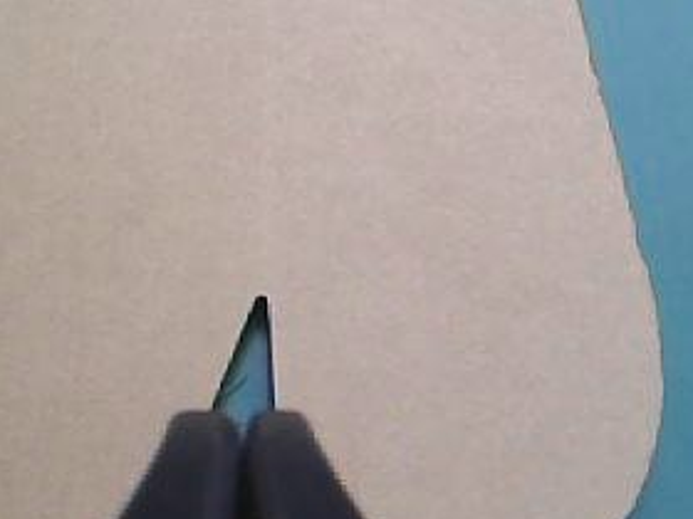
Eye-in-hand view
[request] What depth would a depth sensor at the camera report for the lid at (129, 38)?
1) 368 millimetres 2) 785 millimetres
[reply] 1) 368 millimetres
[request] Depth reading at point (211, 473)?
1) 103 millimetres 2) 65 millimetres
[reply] 1) 103 millimetres
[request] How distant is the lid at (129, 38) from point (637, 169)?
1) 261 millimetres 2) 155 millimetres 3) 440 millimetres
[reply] 2) 155 millimetres
